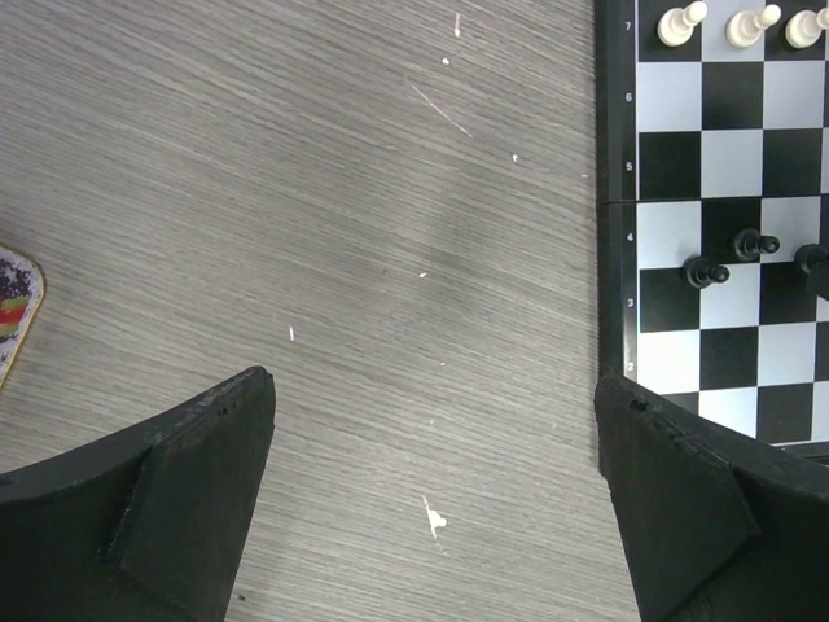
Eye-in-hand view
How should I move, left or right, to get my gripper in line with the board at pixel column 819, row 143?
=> right
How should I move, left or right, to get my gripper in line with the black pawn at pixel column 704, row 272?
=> right
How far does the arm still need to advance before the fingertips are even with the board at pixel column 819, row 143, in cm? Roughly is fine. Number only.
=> 16
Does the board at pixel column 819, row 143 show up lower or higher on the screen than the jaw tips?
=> higher
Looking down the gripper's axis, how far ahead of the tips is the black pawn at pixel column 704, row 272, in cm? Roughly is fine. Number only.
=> 10
